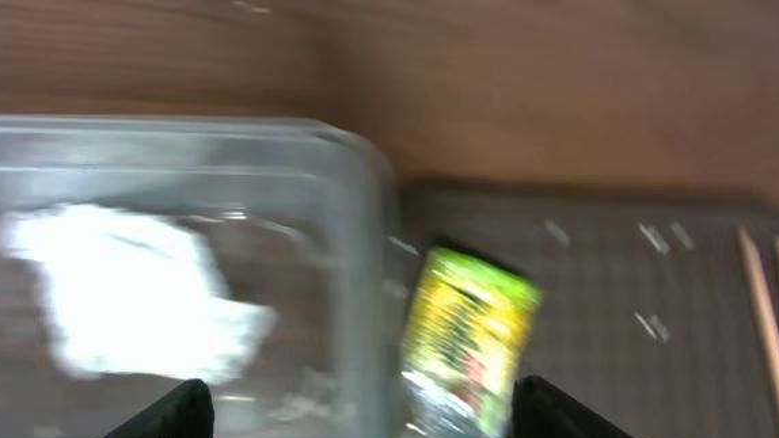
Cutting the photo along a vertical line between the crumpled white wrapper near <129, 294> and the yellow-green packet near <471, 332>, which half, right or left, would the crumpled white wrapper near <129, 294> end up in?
left
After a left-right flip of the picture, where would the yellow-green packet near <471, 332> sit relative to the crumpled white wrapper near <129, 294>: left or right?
left
